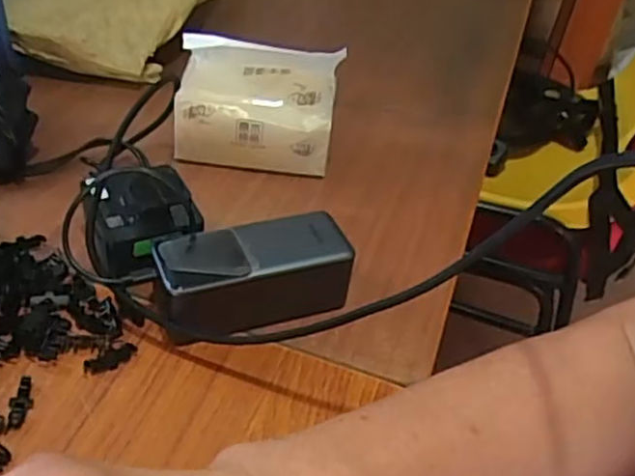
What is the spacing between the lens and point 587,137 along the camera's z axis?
3.585ft

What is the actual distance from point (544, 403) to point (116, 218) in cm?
30.1

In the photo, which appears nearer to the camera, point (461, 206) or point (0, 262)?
point (0, 262)

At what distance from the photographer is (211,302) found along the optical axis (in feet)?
1.43

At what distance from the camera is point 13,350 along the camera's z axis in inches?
16.82

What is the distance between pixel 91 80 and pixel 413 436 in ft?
1.82

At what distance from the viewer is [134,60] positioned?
0.69m

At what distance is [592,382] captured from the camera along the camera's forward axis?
0.32 metres

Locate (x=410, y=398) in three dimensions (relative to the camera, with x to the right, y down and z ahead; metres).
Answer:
(0.040, 0.070, 0.306)

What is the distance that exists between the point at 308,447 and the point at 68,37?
540 mm

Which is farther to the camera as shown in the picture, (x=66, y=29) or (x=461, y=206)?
(x=66, y=29)

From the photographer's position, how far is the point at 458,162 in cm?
64.7

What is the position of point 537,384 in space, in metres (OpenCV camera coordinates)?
(0.095, 0.065, 0.312)

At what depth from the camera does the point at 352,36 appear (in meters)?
0.97

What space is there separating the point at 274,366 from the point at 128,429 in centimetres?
10.0

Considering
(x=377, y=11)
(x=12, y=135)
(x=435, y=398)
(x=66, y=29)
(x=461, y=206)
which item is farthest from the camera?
(x=377, y=11)

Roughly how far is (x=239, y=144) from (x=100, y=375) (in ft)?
0.81

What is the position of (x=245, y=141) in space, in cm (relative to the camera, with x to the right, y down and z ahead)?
(-6.1, -8.1, 59.1)

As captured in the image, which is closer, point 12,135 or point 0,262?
point 0,262

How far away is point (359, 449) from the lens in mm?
272

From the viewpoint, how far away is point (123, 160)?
0.60m

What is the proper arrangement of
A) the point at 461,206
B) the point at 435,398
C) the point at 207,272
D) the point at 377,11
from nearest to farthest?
the point at 435,398, the point at 207,272, the point at 461,206, the point at 377,11

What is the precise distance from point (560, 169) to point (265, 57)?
622 millimetres
